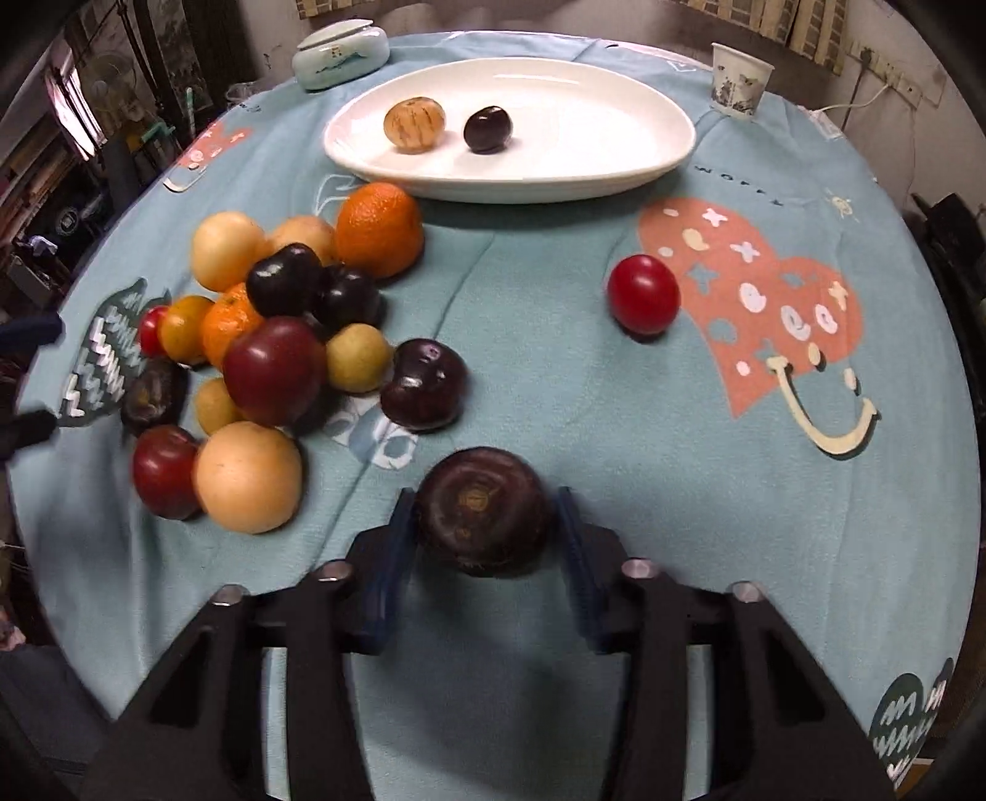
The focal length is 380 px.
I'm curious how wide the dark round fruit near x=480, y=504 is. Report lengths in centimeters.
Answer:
4.2 centimeters
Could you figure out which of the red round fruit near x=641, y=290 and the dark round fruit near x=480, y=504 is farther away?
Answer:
The red round fruit
